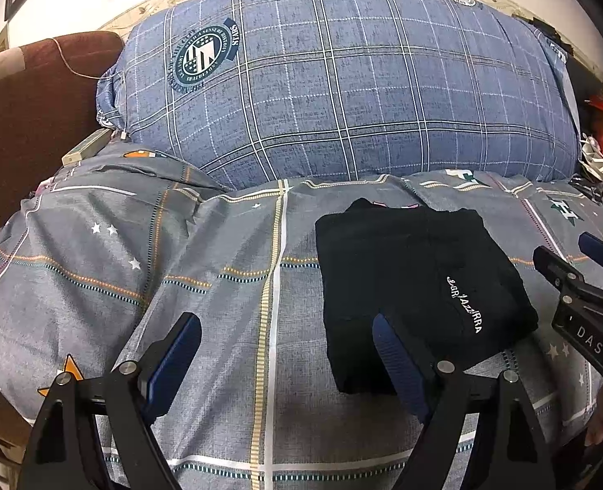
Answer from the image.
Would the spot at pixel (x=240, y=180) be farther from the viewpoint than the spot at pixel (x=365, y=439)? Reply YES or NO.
YES
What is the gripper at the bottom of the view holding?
It doesn't appear to be holding anything.
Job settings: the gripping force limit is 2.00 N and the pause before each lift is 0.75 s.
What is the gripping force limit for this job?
The gripping force limit is 2.00 N.
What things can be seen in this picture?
There is a checked pillow, a patterned bedspread, a folded piece of cloth with lettering, and black gripper fingers with dark blue pads.
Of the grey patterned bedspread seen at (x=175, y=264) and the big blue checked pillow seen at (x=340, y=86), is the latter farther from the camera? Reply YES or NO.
YES
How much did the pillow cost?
The photo can't show that.
